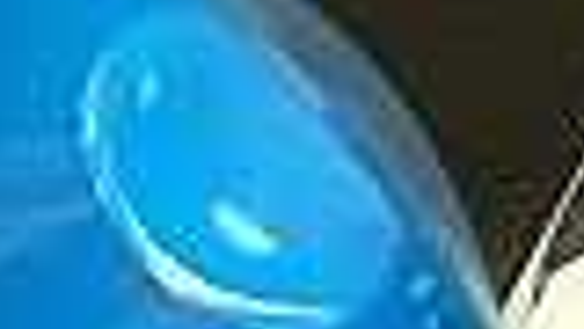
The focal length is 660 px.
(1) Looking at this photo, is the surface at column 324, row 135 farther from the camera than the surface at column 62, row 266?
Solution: no
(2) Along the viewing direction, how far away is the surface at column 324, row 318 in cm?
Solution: about 18.2 cm
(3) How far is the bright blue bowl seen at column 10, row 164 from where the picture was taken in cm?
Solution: about 19.0 cm
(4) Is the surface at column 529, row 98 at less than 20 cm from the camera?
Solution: no
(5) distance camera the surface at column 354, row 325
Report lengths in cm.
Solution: about 17.7 cm
